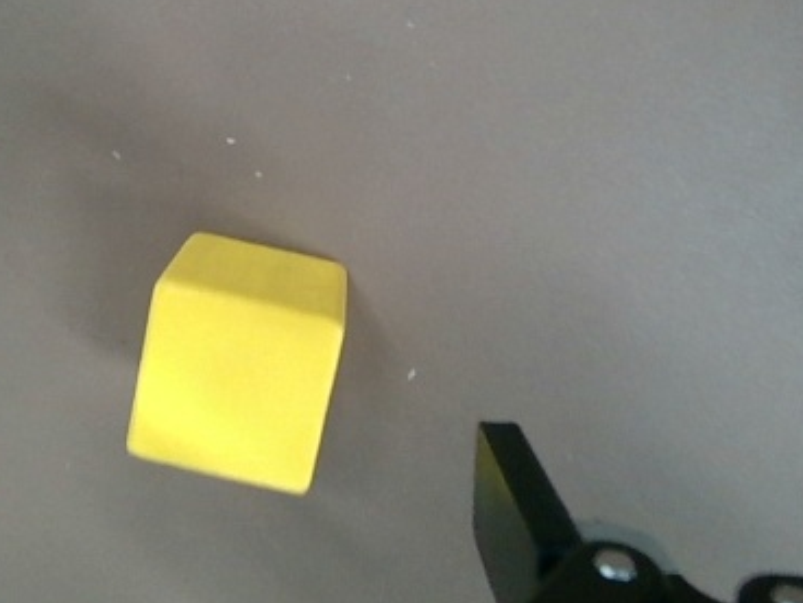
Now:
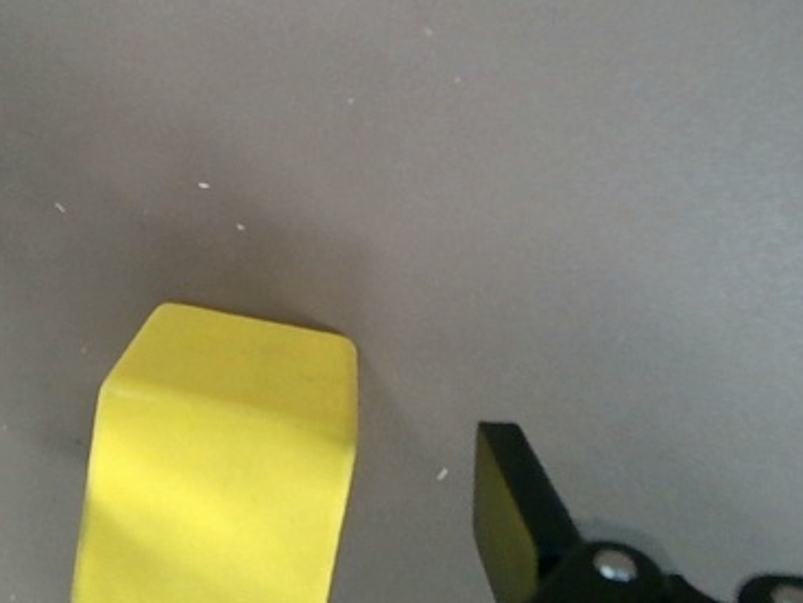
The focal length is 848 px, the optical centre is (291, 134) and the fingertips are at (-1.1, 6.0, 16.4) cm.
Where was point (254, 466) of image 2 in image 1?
[266, 344]
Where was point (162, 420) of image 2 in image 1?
[199, 309]
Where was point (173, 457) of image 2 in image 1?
[206, 337]
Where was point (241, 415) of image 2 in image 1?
[259, 307]
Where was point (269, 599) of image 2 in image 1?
[275, 446]
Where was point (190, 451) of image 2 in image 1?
[220, 332]
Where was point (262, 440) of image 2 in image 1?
[273, 325]
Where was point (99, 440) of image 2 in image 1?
[152, 322]
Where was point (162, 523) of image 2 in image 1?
[195, 388]
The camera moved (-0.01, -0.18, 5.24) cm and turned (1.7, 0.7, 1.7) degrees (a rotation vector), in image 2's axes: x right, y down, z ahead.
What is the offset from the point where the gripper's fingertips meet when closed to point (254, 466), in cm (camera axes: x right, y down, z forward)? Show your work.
In image 1: (266, 344)
Lens distortion: small
Without the rotation = (266, 344) rotated by (-1.7, -0.7, -1.7) degrees = (262, 372)
Shift in y = 372 - 466 = -94 px
Pixels from centre = 372 - 134 = 238 px
Depth = (focal length × move down - pixels from centre × move ahead) / shift = (848 × (-0.18) - 238 × 5.24) / (-94) = (-152.64 - 1247.12) / (-94) = -1399.76 / (-94) = 14.9 cm
Right of the camera = (x - centre x) × depth / focal length = (254 - 291) × 14.9 / 848 = -0.7 cm
Down from the camera = (y - centre y) × depth / focal length = (466 - 134) × 14.9 / 848 = 5.8 cm
Offset = (right, down, depth) - fingertips = (-0.7, 5.8, 14.9) - (-1.1, 6.0, 16.4) = (0.4, -0.2, -1.5) cm
Between the fingers? yes
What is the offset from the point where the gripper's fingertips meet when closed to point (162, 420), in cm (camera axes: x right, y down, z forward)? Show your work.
In image 1: (199, 309)
Lens distortion: small
Without the rotation = (199, 309) rotated by (-1.7, -0.7, -1.7) degrees = (194, 338)
Shift in y = 338 - 420 = -82 px
Pixels from centre = 338 - 134 = 204 px
Depth = (focal length × move down - pixels from centre × move ahead) / shift = (848 × (-0.18) - 204 × 5.24) / (-82) = (-152.64 - 1068.96) / (-82) = -1221.6 / (-82) = 14.9 cm
Right of the camera = (x - centre x) × depth / focal length = (162 - 291) × 14.9 / 848 = -2.3 cm
Down from the camera = (y - centre y) × depth / focal length = (420 - 134) × 14.9 / 848 = 5.0 cm
Offset = (right, down, depth) - fingertips = (-2.3, 5.0, 14.9) - (-1.1, 6.0, 16.4) = (-1.2, -1.0, -1.5) cm
Between the fingers? maybe
